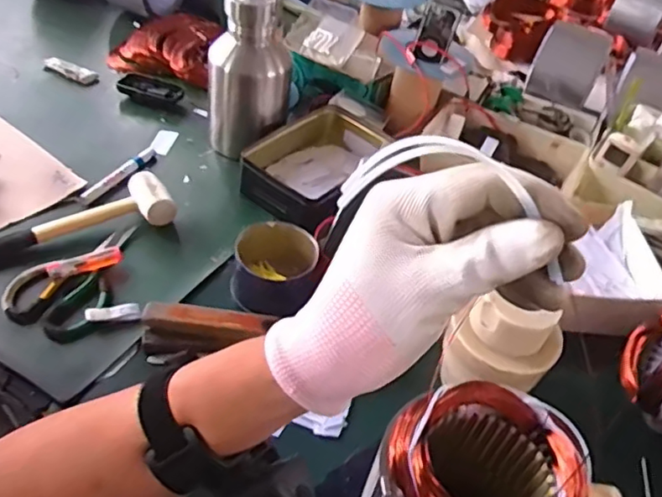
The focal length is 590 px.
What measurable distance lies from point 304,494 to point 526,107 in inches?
35.76

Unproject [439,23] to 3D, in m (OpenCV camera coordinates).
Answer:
(0.170, -0.353, 0.925)

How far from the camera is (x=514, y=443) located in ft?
1.563

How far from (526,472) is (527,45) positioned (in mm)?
1077

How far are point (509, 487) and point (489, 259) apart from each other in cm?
31.0

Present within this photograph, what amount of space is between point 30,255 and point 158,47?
518mm

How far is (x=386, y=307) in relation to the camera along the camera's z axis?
251mm

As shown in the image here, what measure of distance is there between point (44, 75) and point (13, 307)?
1.779 feet

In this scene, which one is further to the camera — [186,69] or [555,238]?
[186,69]

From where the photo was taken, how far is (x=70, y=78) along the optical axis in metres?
1.028

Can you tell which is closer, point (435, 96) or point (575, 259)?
point (575, 259)

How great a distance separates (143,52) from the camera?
108.7 cm

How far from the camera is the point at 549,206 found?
0.811 feet

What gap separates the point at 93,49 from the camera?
1.277 meters

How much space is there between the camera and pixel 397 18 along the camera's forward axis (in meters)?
1.146

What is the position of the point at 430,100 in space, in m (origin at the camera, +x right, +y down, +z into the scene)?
(0.171, -0.253, 1.005)

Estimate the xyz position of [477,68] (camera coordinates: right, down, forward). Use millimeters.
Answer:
(279, -342, 1120)

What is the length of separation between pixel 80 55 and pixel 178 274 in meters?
0.771

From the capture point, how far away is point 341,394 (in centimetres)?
27.3

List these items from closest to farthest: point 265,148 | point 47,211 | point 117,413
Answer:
point 117,413 < point 47,211 < point 265,148

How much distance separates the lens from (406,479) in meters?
0.427

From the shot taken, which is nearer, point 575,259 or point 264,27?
point 575,259

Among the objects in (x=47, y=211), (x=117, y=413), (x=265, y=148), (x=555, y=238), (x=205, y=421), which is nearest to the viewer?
(x=555, y=238)
